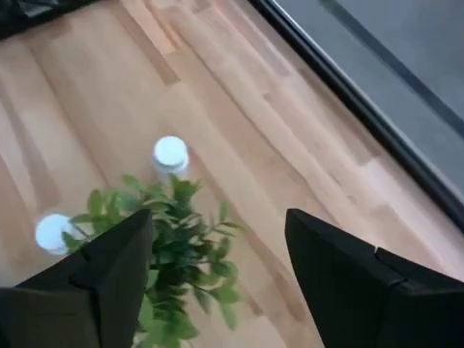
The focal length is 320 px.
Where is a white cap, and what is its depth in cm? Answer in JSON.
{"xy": [53, 225], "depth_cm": 31.2}
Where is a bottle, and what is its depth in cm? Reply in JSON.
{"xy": [171, 158], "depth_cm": 34.5}
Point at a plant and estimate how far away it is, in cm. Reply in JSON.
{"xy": [190, 267], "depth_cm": 27.4}
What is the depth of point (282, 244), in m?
0.388
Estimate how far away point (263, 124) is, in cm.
44.8
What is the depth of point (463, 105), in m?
1.529
